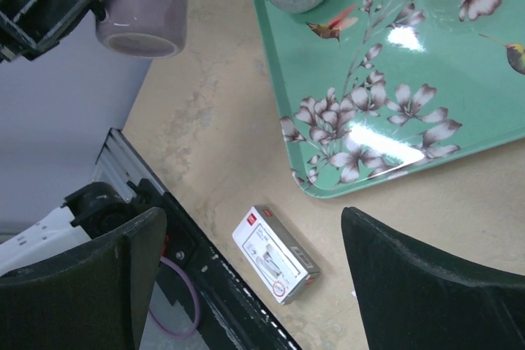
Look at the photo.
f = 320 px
<question>I'm trying to figure out which is closer to the gripper's fingertips, the tray @ <406, 95> or the mug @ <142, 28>. Which is it?</question>
<answer>The mug.</answer>
<question>Where the mug @ <142, 28> currently is, that's where the small box @ <288, 270> should go; what's the move in the camera's left/right, up/down and forward/back directions? Answer in metres. Round it.</question>
<answer>Left: 0.13 m; up: 0.23 m; back: 0.09 m.</answer>
